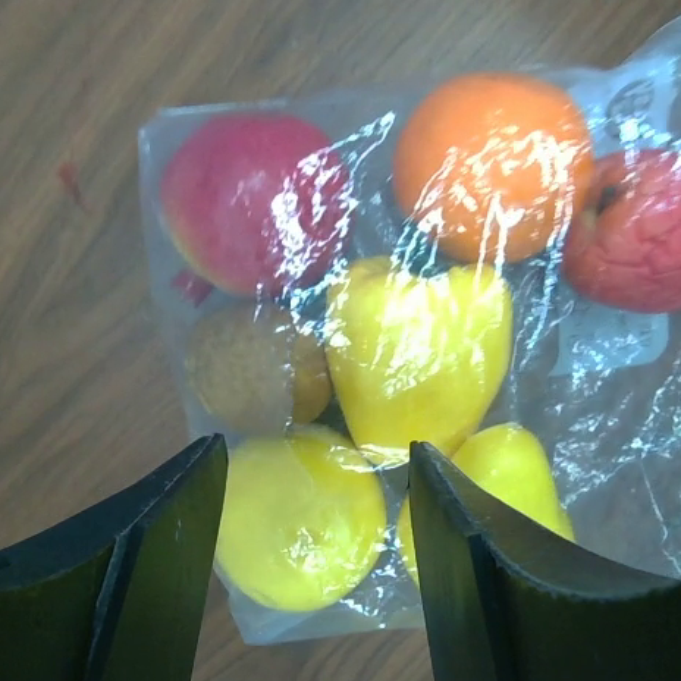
How much is the width of the orange ball (cm)?
Answer: 7.2
